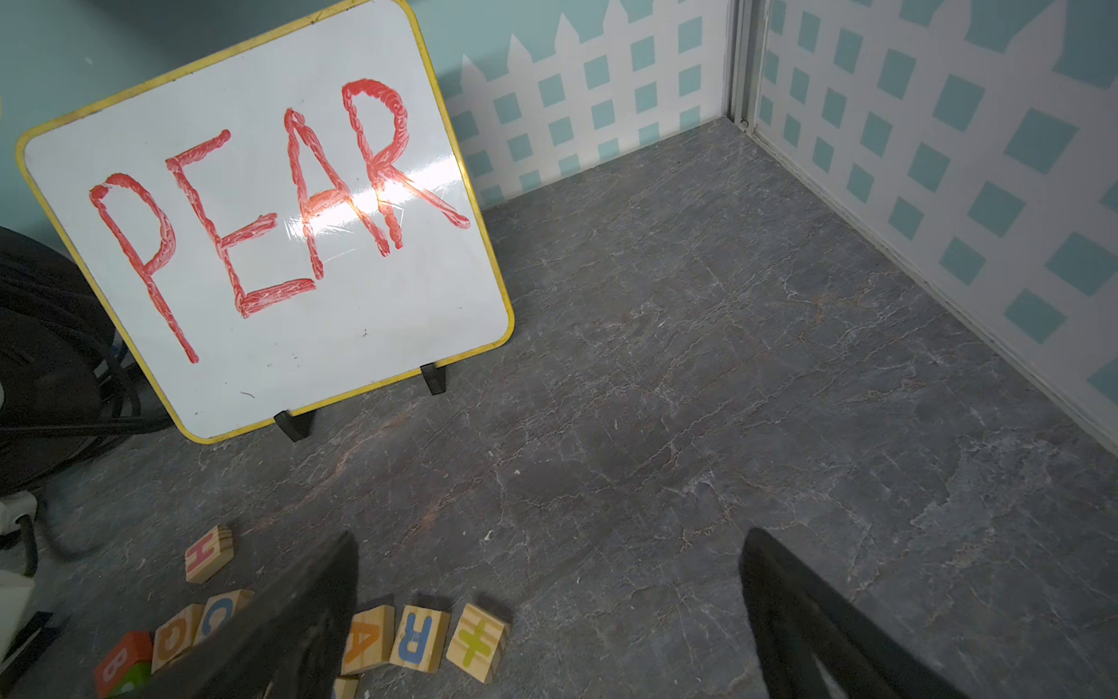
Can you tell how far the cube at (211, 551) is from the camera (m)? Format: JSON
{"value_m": 0.334}
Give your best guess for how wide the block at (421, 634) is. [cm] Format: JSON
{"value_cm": 3.3}
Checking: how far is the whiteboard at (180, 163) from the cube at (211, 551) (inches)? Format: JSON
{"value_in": 12.1}
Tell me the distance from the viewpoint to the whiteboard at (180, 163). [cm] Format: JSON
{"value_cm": 32.7}
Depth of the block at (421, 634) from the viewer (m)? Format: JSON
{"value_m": 0.255}
